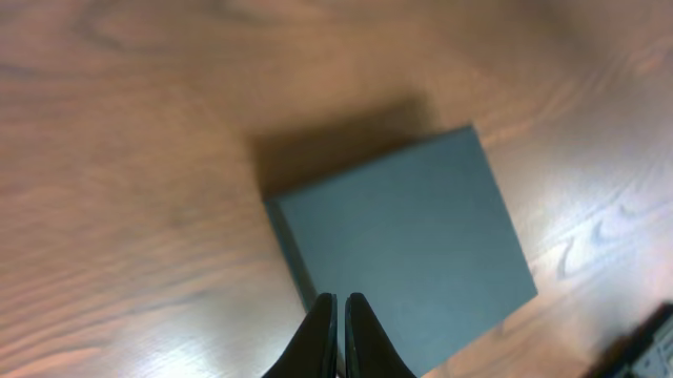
distance camera point <76, 84>
Round it. Spell it out.
twenty-eight centimetres
Guess how far point <298, 142> is from the lens. Round it. Spell it out.
thirty-five centimetres
Tell me if point <341, 226> is beyond 40 centimetres from the camera.
nope
Camera-to-point <210, 38> range? Round it. Spell it out.
thirty-two centimetres
Quick sanity check: point <170, 260> more than 23 centimetres out from the camera?
yep
Has point <371, 219> got more than 50 centimetres of space between it and the camera?
nope
the depth at point <519, 351>? Round it. Spell it out.
forty-five centimetres
need distance point <76, 84> to point <371, 219>
Round it. Spell it out.
twenty-seven centimetres
